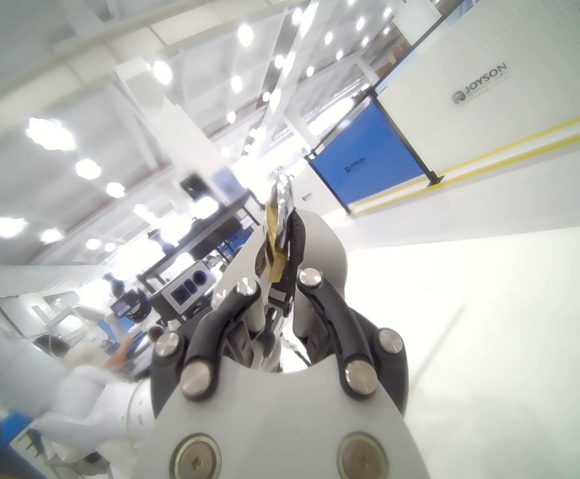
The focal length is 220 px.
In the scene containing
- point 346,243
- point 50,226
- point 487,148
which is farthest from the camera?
point 50,226

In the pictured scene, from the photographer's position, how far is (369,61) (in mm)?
4805

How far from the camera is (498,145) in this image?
5.323 ft

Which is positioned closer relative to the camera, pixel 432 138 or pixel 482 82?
pixel 482 82

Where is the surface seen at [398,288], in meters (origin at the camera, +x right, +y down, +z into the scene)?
(0.239, 0.127, 0.453)

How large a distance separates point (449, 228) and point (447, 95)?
42.46 inches

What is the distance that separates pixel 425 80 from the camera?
1.69 m

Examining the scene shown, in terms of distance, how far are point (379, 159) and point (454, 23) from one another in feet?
4.41

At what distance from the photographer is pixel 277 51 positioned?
3.70 m

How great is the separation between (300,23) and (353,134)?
228.3cm

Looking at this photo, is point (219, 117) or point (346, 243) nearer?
point (346, 243)

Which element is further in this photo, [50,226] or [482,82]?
[50,226]

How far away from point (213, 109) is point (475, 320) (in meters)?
4.41

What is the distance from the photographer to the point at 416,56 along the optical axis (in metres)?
1.62

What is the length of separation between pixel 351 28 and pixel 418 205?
157.48 inches

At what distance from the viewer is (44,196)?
9.330ft

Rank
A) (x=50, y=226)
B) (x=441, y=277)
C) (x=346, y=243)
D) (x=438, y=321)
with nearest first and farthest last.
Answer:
(x=438, y=321) < (x=441, y=277) < (x=346, y=243) < (x=50, y=226)

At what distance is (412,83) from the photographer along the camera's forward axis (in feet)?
5.81

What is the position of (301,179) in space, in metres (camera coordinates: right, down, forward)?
(0.275, -0.846, 3.781)

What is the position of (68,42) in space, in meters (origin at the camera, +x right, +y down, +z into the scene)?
(-1.954, -1.677, 1.729)

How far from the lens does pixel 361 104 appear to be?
2.24 meters

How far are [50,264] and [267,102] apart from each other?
216.71 inches

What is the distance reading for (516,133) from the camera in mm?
1483
